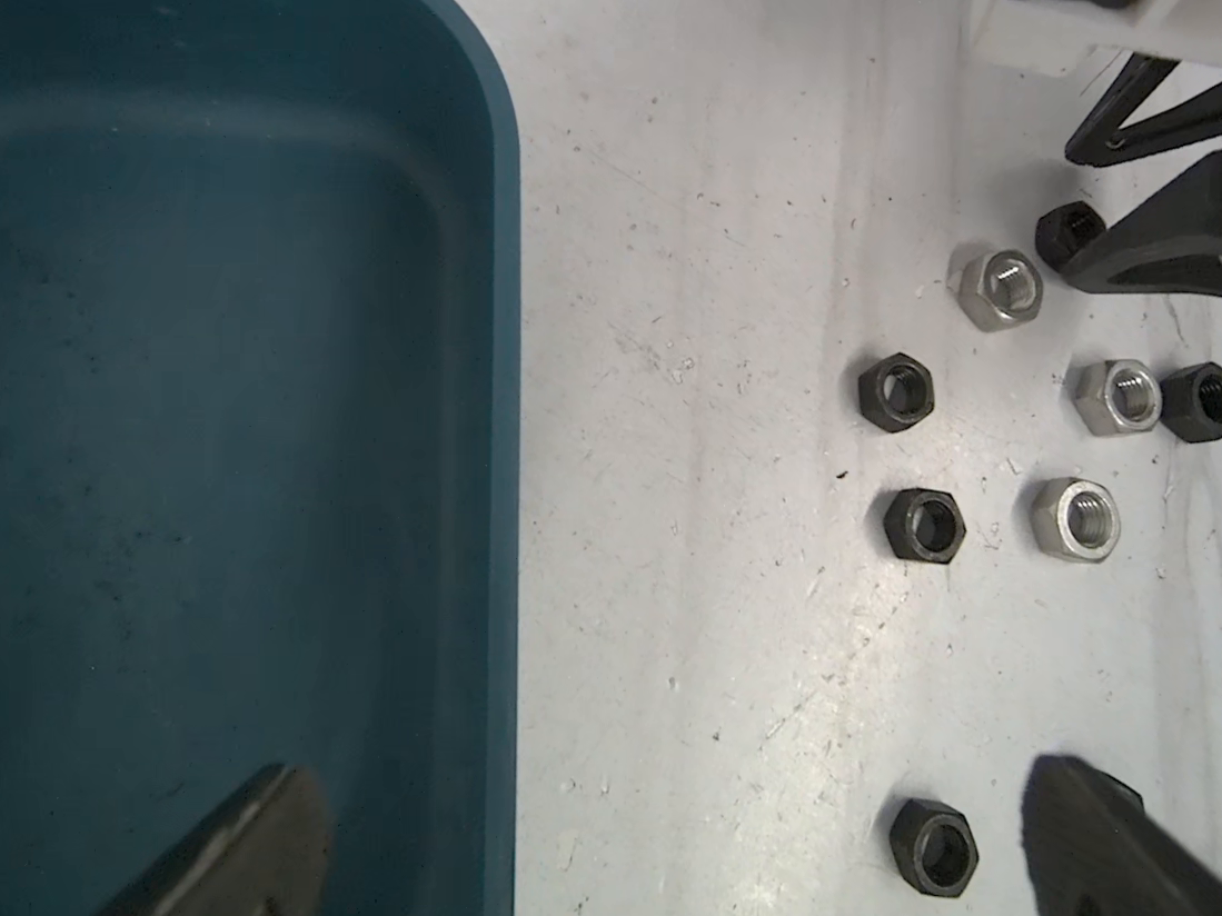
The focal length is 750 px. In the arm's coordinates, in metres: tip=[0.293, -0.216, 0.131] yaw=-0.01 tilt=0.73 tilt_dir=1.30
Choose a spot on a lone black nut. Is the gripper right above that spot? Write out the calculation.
Lone black nut: at (932, 847)
Where the gripper would land: (556, 667)
Gap right in the picture ≈ 0.106 m
Gap up in the picture ≈ -0.049 m
Picture right, in the arm's axes = (cos(yaw), sin(yaw)) = (cos(-0.01), sin(-0.01)) = (1.000, -0.010)
Picture up, in the arm's axes = (-sin(yaw), cos(yaw)) = (0.010, 1.000)
Move = gap right * picture right + gap up * picture up = 0.106 * (1.000, -0.010) + (-0.049) * (0.010, 1.000) = (0.106, -0.050) m
Goal = tip + move = (0.293, -0.216) + (0.106, -0.050) = (0.399, -0.266) m
Distance to move = sqrt(0.106^2 + (-0.050)^2) = 0.117 m
Lined up (within 0.02 m)? 0.117 >= 0.02, so no
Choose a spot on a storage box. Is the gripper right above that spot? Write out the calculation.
Storage box: at (66, 388)
Where the gripper would land: (556, 667)
Gap right in the picture ≈ -0.125 m
Gap up in the picture ≈ 0.066 m
Picture right, in the arm's axes = (cos(yaw), sin(yaw)) = (cos(-0.01), sin(-0.01)) = (1.000, -0.010)
Picture up, in the arm's axes = (-sin(yaw), cos(yaw)) = (0.010, 1.000)
Move = gap right * picture right + gap up * picture up = -0.125 * (1.000, -0.010) + 0.066 * (0.010, 1.000) = (-0.124, 0.067) m
Goal = tip + move = (0.293, -0.216) + (-0.124, 0.067) = (0.169, -0.149) m
Distance to move = sqrt((-0.124)^2 + 0.067^2) = 0.141 m
Lined up (within 0.02 m)? 0.141 >= 0.02, so no
